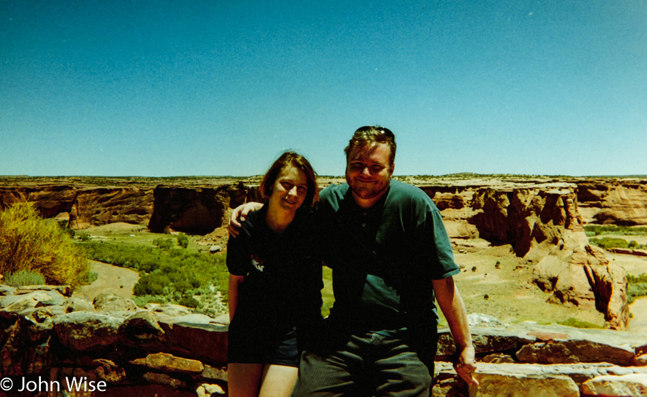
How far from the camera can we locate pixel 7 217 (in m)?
8.14

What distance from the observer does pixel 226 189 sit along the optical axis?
3866 cm

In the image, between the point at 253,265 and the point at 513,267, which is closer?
the point at 253,265

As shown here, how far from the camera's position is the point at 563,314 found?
13867 millimetres

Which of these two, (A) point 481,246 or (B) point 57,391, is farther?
(A) point 481,246

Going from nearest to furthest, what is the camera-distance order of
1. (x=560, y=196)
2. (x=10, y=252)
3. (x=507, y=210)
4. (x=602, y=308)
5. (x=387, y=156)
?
(x=387, y=156)
(x=10, y=252)
(x=602, y=308)
(x=560, y=196)
(x=507, y=210)

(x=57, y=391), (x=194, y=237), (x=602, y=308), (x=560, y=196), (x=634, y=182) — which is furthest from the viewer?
(x=634, y=182)

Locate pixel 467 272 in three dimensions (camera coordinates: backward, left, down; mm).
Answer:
(-21469, -8498, 4380)

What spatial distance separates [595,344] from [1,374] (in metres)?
5.23

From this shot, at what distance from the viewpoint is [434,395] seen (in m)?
2.54

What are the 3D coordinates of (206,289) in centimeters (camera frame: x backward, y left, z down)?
(-1781, 572, 443)

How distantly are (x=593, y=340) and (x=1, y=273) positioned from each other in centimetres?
946

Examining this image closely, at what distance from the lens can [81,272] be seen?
38.3 ft

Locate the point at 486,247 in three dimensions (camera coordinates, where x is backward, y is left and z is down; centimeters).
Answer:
(-2644, -1185, 356)

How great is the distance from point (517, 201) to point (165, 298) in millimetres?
21115

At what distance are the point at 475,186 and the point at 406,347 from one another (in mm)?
37137

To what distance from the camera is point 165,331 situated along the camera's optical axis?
319cm

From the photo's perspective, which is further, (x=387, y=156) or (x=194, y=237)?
(x=194, y=237)

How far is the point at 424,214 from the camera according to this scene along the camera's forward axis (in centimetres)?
222

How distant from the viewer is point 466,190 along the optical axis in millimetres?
34938

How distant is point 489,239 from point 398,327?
2813 cm

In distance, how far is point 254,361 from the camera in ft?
7.64

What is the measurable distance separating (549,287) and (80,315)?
1814 cm
